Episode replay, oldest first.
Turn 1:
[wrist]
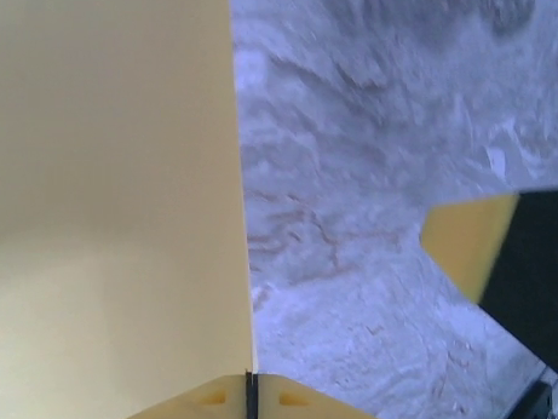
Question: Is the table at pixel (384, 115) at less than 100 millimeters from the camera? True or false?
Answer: False

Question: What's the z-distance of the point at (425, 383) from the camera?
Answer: Roughly 293 millimeters

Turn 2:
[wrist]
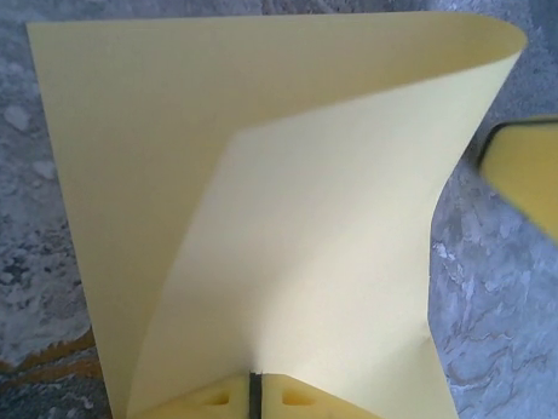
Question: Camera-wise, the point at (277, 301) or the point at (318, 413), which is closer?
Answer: The point at (318, 413)

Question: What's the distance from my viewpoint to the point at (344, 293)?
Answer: Roughly 110 millimeters

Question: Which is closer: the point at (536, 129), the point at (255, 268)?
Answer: The point at (255, 268)

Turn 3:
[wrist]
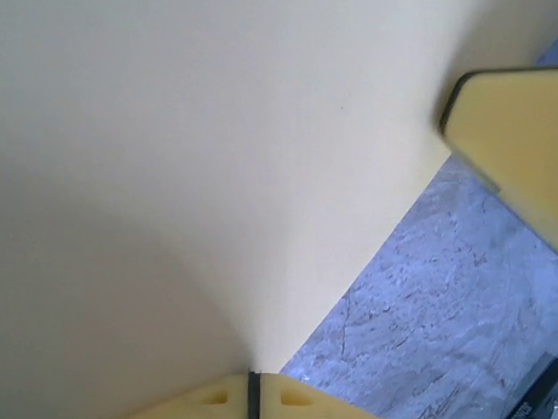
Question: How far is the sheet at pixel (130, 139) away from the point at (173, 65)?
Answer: Roughly 11 millimeters

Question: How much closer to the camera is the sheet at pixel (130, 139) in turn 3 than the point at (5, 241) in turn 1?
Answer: 65 millimeters

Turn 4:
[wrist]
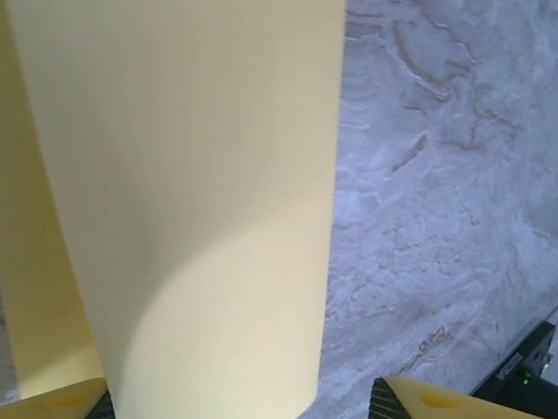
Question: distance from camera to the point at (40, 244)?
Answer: Roughly 88 millimeters

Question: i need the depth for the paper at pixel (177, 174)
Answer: Roughly 109 millimeters

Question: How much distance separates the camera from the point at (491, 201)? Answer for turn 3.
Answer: Roughly 160 millimeters

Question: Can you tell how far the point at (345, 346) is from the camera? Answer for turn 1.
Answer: Roughly 234 millimeters

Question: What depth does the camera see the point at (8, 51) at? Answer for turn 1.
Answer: Roughly 123 millimeters

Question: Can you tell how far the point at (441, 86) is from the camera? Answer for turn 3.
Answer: Roughly 111 millimeters

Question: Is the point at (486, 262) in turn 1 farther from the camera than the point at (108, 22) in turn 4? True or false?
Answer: True

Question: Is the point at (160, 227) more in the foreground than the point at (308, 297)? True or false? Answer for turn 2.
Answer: True

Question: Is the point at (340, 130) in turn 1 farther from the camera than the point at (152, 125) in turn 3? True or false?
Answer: True

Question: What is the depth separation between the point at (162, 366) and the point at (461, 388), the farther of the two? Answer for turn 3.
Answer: Roughly 133 millimeters

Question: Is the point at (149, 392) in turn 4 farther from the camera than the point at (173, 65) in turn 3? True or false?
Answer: True

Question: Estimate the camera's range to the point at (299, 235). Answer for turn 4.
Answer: Roughly 148 millimeters

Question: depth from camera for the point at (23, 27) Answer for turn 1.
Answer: Roughly 125 millimeters

